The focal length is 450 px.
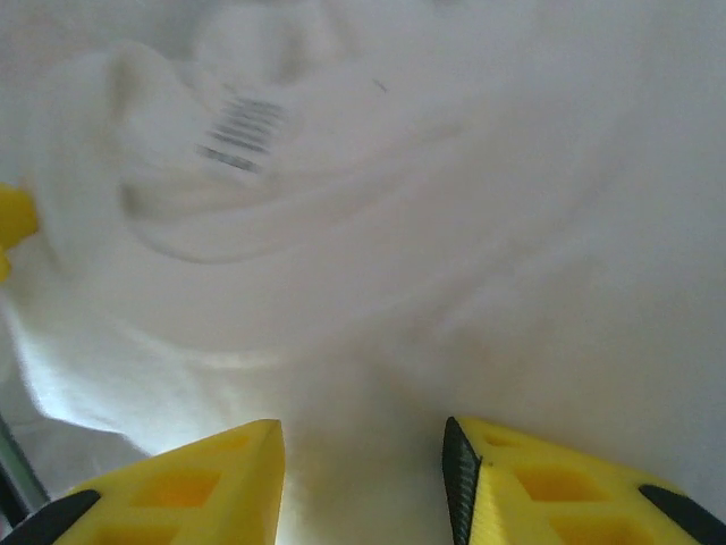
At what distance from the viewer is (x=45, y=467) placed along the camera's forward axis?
1.019ft

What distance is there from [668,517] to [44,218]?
204 mm

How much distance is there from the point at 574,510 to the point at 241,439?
0.181 feet

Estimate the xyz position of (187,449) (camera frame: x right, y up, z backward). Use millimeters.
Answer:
(-30, -30, -77)

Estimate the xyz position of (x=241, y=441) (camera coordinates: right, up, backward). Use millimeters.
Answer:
(-21, -30, -81)

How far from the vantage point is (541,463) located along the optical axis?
0.071 m

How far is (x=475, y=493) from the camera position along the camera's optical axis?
0.232 feet

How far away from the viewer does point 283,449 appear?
0.094 meters

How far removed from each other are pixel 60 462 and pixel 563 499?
33.8 cm

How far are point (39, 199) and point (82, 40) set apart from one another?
0.487 ft

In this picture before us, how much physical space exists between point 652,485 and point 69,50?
34.8 cm

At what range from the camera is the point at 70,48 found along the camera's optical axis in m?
0.272

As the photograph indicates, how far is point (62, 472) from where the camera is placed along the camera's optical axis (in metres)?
0.296

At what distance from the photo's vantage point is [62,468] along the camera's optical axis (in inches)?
11.64

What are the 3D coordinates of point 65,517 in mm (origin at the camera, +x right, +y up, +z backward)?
(-39, -32, -59)

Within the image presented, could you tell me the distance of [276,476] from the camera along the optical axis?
88mm

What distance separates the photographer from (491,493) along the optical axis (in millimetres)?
63
